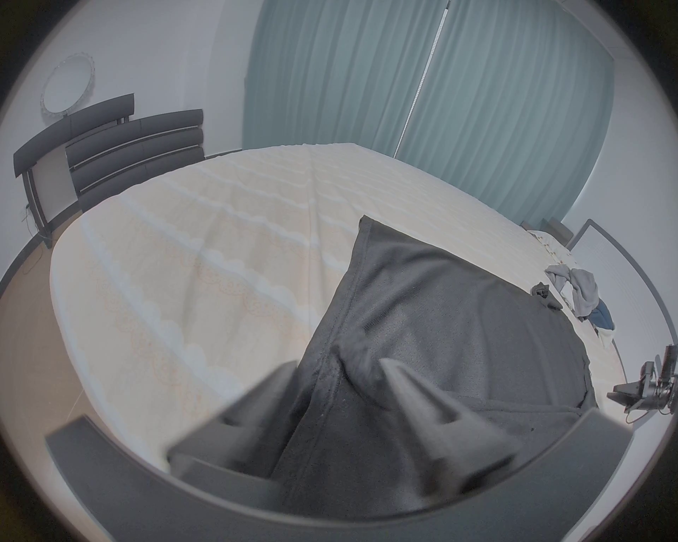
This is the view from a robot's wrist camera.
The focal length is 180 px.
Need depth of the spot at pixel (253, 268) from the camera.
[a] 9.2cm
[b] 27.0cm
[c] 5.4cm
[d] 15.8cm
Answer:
[d]
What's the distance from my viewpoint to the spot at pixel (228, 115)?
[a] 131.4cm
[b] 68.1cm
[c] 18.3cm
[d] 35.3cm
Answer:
[a]
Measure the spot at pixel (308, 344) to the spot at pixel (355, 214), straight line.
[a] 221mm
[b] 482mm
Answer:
[a]
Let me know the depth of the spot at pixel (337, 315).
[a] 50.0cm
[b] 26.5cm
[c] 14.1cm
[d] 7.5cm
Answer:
[c]
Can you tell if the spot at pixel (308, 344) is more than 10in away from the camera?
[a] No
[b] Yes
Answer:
[a]
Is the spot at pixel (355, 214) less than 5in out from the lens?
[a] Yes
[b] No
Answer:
[b]
